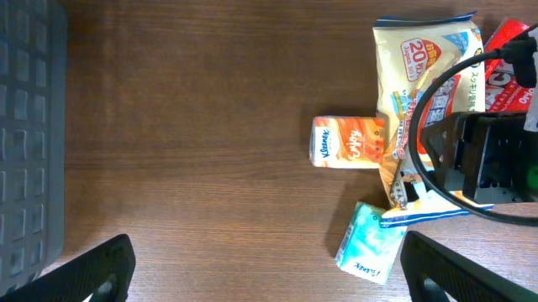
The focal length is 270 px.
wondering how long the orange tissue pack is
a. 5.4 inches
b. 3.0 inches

b. 3.0 inches

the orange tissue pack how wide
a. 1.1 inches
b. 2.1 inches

b. 2.1 inches

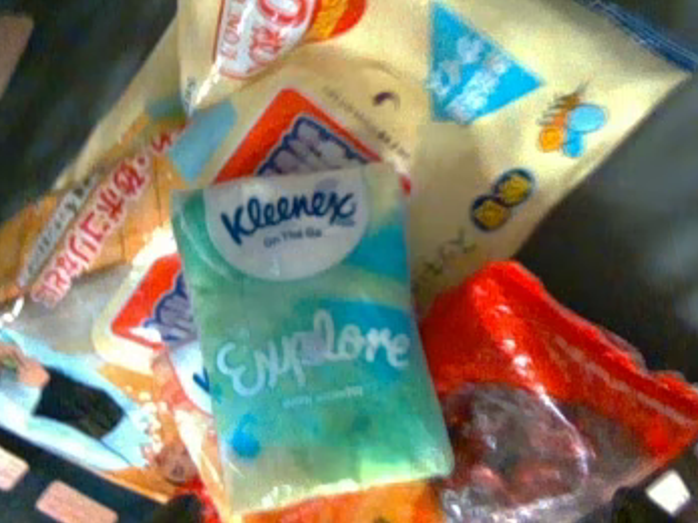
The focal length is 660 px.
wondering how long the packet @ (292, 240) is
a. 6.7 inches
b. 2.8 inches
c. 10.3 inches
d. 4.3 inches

b. 2.8 inches

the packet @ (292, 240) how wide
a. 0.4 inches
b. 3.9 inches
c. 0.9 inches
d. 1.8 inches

d. 1.8 inches

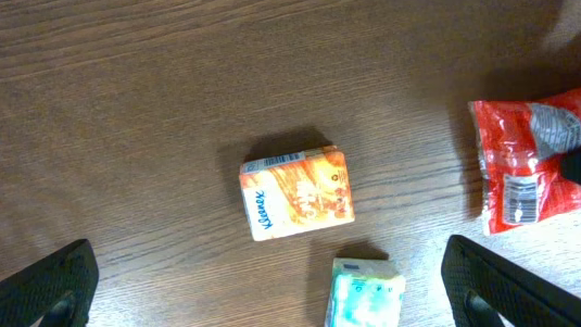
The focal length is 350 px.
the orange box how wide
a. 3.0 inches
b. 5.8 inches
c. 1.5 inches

a. 3.0 inches

